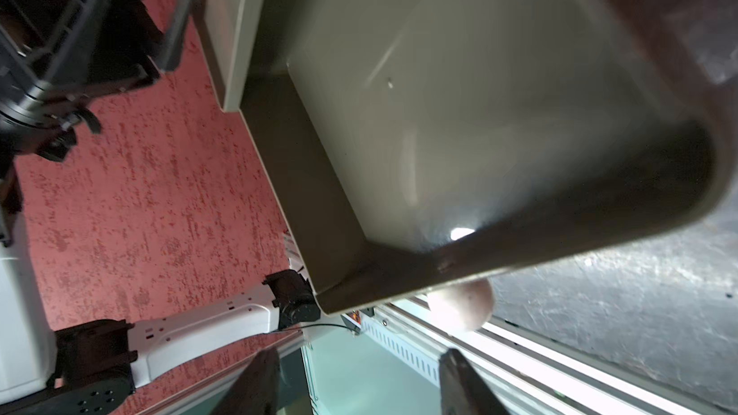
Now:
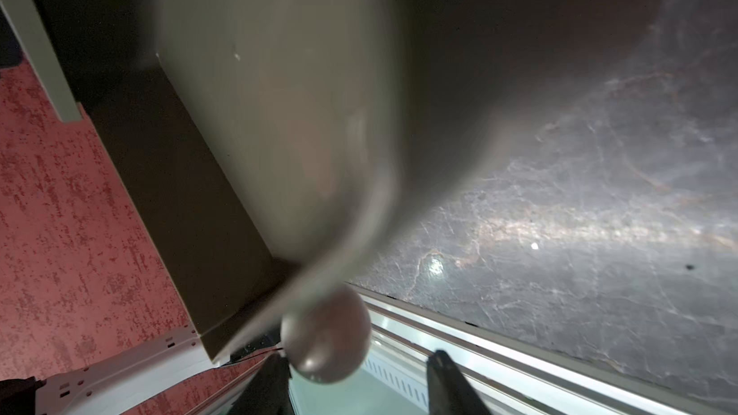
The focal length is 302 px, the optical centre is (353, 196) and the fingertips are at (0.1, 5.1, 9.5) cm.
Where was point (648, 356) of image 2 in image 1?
[681, 367]
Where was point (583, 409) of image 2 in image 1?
[611, 407]
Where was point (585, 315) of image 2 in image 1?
[626, 326]
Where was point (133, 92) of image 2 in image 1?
[272, 96]
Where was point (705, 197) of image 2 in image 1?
out of view
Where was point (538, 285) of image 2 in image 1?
[586, 296]
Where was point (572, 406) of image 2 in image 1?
[601, 404]
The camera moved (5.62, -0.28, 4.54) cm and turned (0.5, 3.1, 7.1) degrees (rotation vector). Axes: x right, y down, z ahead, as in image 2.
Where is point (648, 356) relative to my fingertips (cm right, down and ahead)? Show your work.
In image 1: (681, 367)
Lens distortion: small, but non-square pixels can throw off triangulation
Depth: about 17.7 cm
Right of the camera: about 17.4 cm
Down from the camera: about 8.8 cm
Offset = (right, down, depth) - fingertips = (17.4, 8.8, 17.7) - (0.1, 5.1, 9.5) = (17.3, 3.7, 8.2) cm
Between the fingers? no
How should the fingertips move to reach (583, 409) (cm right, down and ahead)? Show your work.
In image 1: (611, 407)
Lens distortion: small
Without the rotation = (611, 407) rotated by (-0.5, -3.1, -7.1) degrees = (608, 370)
Disparity in y = 370 - 409 = -39 px
Pixels from centre = 370 - 196 = 174 px
Depth = (focal length * move down - pixels from centre * move ahead) / disparity = (302 * (-0.28) - 174 * 4.54) / (-39) = (-84.56 - 789.96) / (-39) = -874.52 / (-39) = 22.4 cm
Right of the camera: about 17.1 cm
Down from the camera: about 14.8 cm
Offset = (right, down, depth) - fingertips = (17.1, 14.8, 22.4) - (0.1, 5.1, 9.5) = (17.0, 9.7, 12.9) cm
Between the fingers? no
